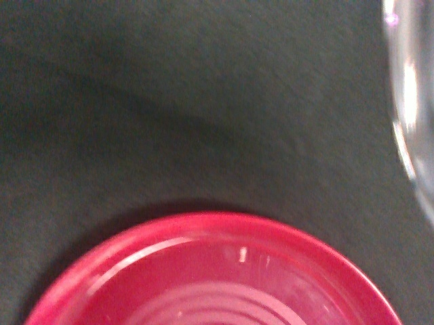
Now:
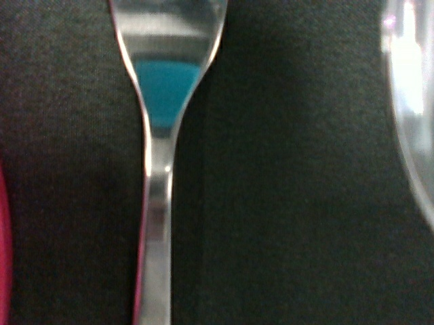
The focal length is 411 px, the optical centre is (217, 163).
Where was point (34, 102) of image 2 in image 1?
out of view
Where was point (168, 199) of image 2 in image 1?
out of view
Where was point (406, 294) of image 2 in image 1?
out of view
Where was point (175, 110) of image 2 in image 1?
out of view
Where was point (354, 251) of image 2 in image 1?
out of view
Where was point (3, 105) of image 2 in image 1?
out of view
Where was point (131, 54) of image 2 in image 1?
out of view
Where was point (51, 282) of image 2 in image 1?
out of view
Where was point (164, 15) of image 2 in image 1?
out of view
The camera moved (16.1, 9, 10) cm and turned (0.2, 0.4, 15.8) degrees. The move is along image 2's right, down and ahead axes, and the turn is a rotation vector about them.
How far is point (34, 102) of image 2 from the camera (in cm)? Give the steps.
Match in image 1: out of view, so can't triangulate
Estimated depth ≈ 9.9 cm
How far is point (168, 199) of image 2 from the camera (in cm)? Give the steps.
Match in image 1: out of view, so can't triangulate
Estimated depth ≈ 9.4 cm
